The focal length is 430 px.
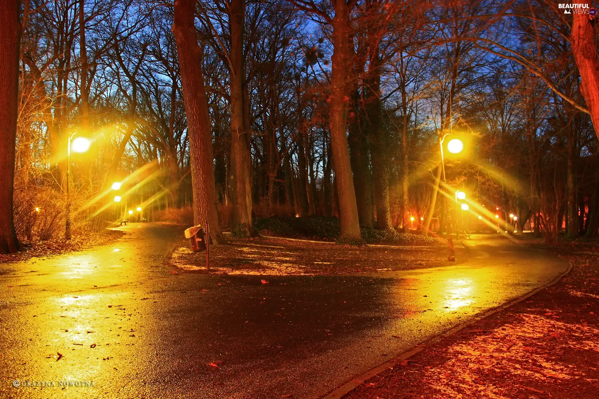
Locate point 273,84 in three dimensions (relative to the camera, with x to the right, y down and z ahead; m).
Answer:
(-2.11, -9.23, 34.09)

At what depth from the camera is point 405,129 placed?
3256 centimetres

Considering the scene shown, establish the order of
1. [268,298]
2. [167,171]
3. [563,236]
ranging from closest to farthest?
1. [268,298]
2. [563,236]
3. [167,171]

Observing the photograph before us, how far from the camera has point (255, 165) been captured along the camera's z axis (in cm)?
4156

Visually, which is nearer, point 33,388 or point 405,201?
point 33,388

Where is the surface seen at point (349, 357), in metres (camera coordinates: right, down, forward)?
(0.58, 1.82, 4.89)

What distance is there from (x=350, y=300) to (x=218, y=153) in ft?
106

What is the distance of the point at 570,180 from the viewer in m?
31.5

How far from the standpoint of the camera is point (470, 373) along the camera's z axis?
437 centimetres

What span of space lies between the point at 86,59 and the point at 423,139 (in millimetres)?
30196

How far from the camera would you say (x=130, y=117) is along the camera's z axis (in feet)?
119

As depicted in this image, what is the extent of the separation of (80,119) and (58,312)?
72.2 ft

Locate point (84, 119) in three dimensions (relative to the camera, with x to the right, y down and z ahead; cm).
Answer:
(-1288, -482, 2553)

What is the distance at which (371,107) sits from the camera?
3041cm

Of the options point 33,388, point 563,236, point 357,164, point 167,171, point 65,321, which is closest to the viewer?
point 33,388

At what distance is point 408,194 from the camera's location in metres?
34.2

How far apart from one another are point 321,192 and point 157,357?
143 ft

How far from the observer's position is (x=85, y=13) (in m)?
26.0

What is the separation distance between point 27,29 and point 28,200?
9.52 metres

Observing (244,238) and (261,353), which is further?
(244,238)

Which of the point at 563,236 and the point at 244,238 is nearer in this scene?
the point at 244,238

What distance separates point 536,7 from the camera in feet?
35.6

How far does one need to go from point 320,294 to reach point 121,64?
32087 millimetres
